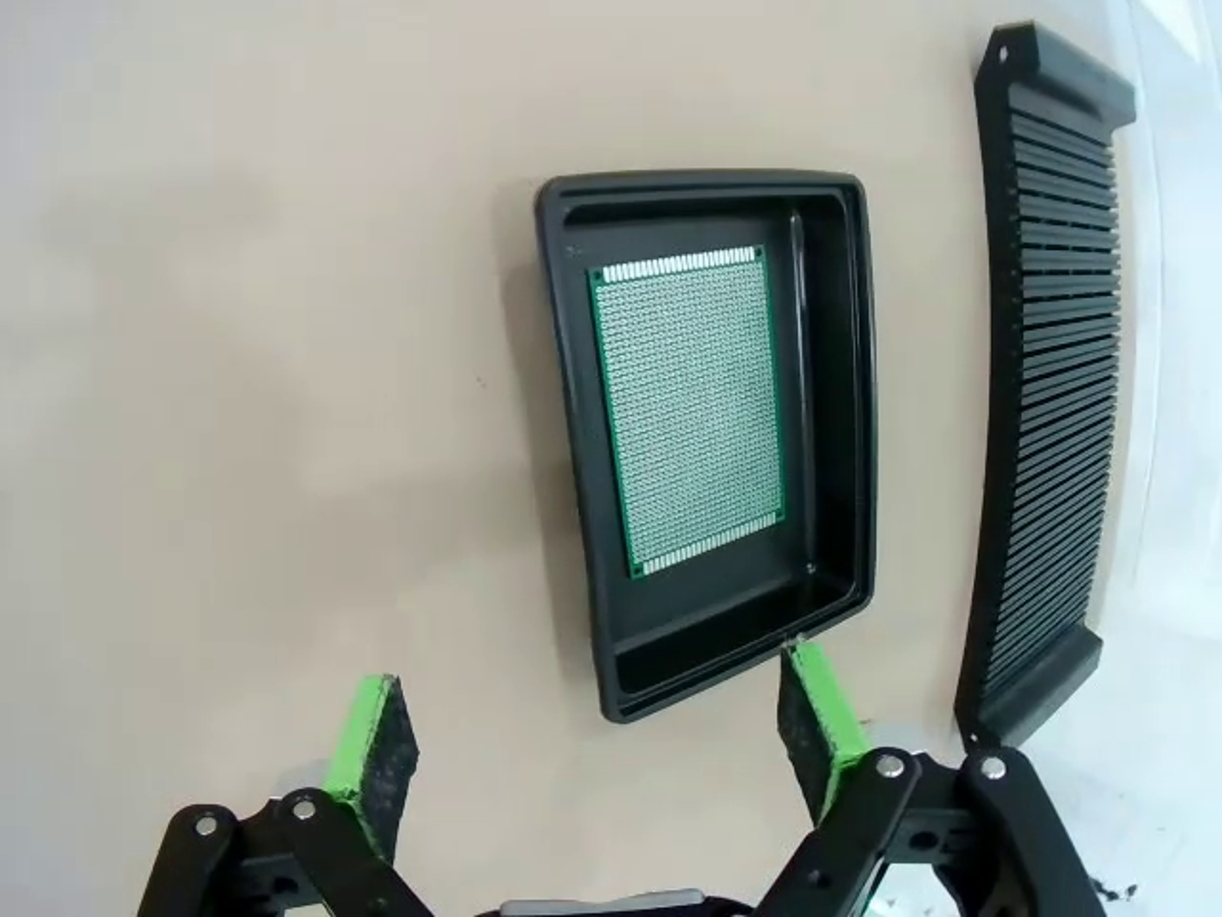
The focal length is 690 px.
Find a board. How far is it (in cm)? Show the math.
Pixel: (688, 411)
Opposite edges: (675, 256), (714, 547)
Size in the image = sqrt((714 - 675)^2 + (547 - 256)^2) = 294 px
Real size ≈ 11.4 cm
Distance from the camera = focal length * real size / size in the image = 690 * 11.4 / 294 = 26.8 cm
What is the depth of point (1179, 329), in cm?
106.6
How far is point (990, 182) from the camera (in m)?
0.321
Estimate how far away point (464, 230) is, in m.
0.202
